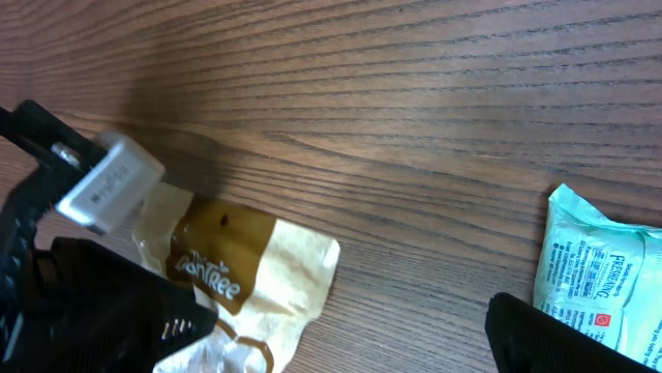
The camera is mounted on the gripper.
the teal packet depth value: 13 cm
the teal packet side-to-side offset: 10 cm to the right
